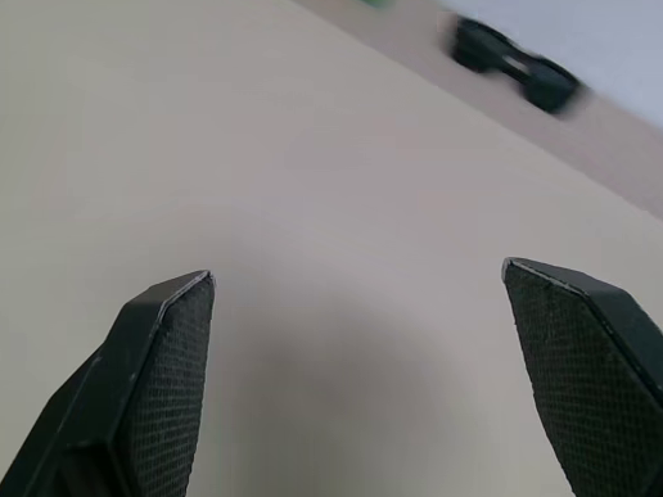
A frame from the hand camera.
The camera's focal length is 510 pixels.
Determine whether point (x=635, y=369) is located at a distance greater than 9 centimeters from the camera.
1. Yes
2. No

2

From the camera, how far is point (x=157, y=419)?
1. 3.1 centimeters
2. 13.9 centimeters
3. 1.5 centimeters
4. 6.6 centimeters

4

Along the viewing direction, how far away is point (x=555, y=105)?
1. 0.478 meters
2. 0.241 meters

1

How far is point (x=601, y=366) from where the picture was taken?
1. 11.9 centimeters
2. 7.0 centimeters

2

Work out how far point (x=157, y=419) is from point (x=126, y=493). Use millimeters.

10 millimeters

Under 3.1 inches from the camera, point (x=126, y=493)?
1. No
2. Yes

2

